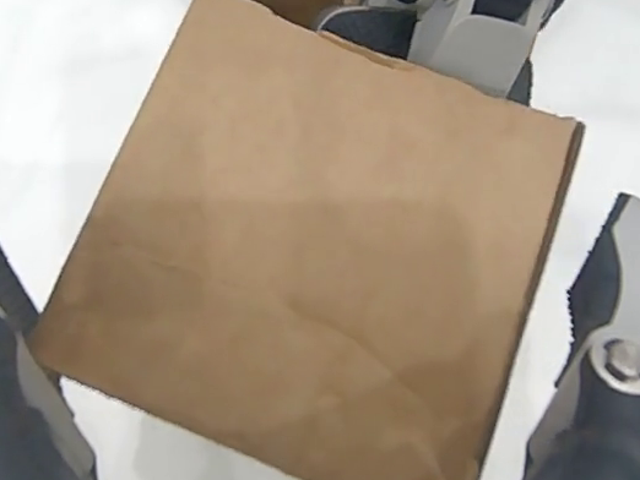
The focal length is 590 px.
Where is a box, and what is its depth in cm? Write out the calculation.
Location: (304, 267)
Endpoints: (133, 123), (531, 301)
Apparent size = sqrt((531 - 133)**2 + (301 - 123)**2) = 436 px
Real size ~ 7.7 cm
Depth = focal length * real size / apparent size = 590 * 7.7 / 436 = 10.4 cm
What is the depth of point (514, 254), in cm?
10.2
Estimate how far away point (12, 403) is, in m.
0.072
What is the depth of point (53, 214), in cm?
18.2
